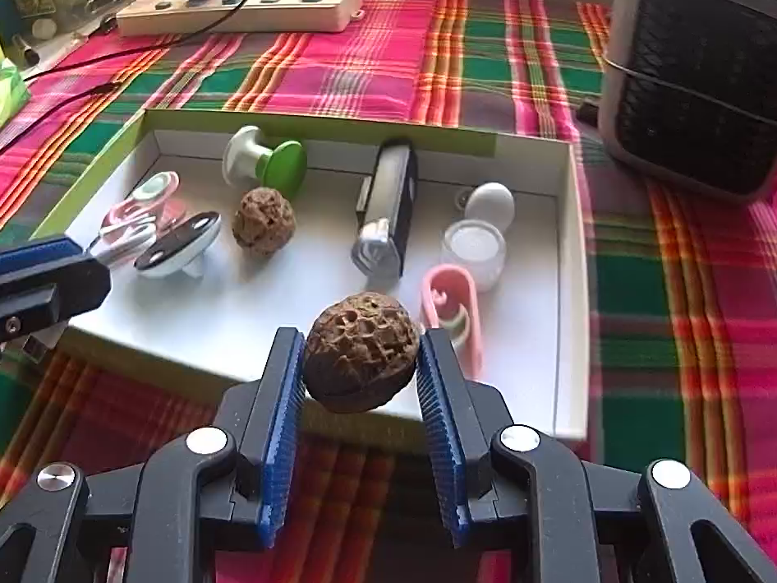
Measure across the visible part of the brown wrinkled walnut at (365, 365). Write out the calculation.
Physical size ≈ 2.5 cm
Opposite edges: (332, 305), (385, 402)
Apparent size = sqrt((385 - 332)^2 + (402 - 305)^2) = 111 px
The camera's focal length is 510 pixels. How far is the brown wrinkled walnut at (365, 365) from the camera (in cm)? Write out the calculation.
Distance = focal length * physical size / apparent size = 510 * 2.5 / 111 = 11.5 cm
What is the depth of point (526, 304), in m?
0.203
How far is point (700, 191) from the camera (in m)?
0.235
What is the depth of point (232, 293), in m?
0.221
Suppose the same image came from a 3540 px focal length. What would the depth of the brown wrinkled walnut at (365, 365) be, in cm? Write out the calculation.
Distance = focal length * physical size / apparent size = 3540 * 2.5 / 111 = 79.7 cm
